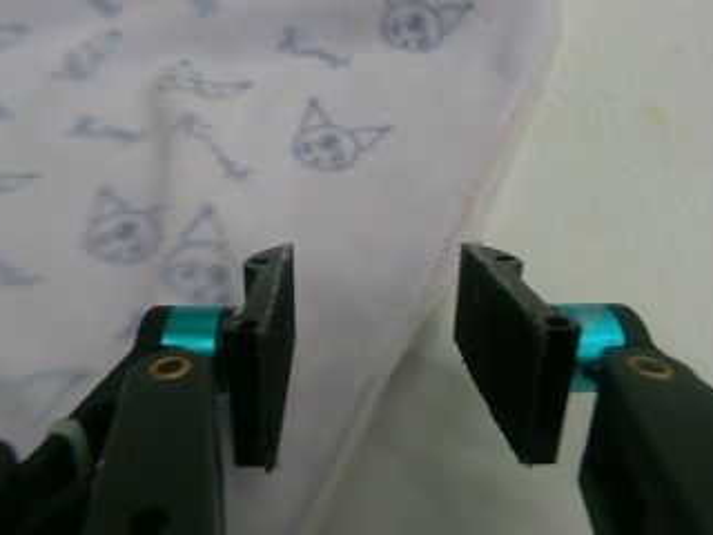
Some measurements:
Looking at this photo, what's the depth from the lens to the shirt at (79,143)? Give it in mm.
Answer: 152 mm.
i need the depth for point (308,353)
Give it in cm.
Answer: 11.5 cm.
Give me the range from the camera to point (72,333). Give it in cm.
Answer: 11.9 cm.
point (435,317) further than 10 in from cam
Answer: Nope.
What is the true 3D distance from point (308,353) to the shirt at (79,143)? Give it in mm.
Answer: 106 mm.
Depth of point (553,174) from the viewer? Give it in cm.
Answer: 13.9 cm.
